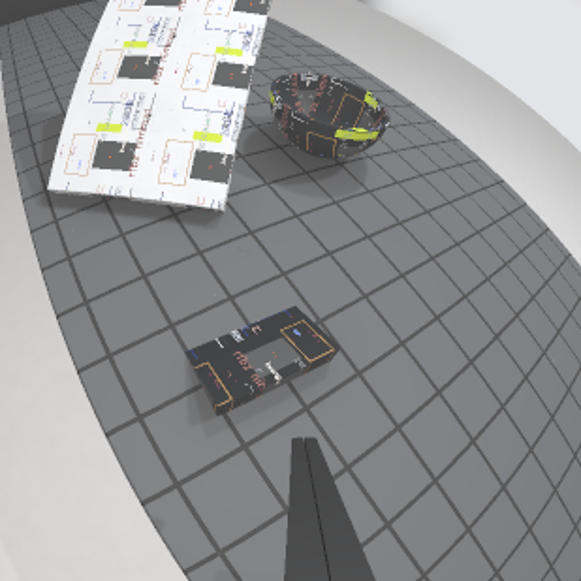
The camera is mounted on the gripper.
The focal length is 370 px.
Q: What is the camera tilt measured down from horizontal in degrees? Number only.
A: 54
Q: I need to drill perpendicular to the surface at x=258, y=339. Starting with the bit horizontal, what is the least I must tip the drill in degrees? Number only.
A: 67
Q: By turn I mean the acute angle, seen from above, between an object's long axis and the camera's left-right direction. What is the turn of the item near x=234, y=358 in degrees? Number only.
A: 31
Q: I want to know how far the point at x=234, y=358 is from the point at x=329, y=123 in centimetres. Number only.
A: 32.7
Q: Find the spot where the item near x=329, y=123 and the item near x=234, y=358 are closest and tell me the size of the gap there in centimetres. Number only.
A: 17.0
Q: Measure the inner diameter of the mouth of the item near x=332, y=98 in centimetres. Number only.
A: 12.3
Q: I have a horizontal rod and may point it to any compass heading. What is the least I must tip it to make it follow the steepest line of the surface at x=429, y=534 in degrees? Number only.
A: 0
